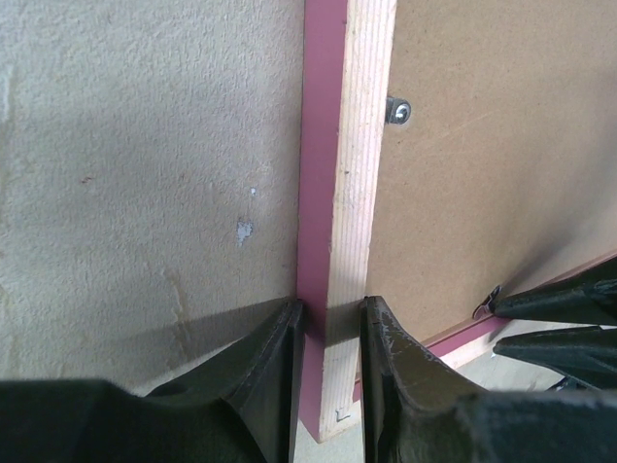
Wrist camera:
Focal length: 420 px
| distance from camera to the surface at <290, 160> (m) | 0.128 |
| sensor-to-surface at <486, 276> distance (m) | 0.199 |
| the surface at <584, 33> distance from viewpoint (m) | 0.164 |
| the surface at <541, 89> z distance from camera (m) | 0.164 |
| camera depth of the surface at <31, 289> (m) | 0.107 |
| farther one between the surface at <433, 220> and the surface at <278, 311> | surface at <433, 220> |
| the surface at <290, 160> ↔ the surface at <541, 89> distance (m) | 0.115 |
